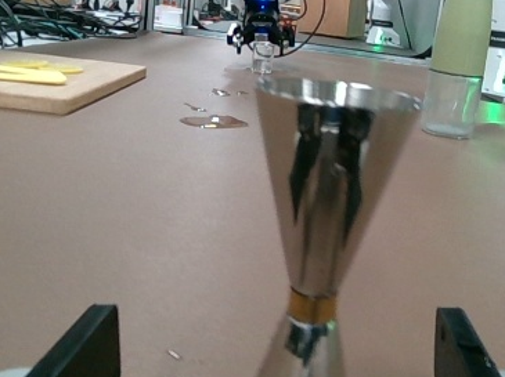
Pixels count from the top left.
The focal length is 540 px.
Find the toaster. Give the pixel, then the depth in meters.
not visible

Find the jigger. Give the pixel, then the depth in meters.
320,247, 0.142 metres

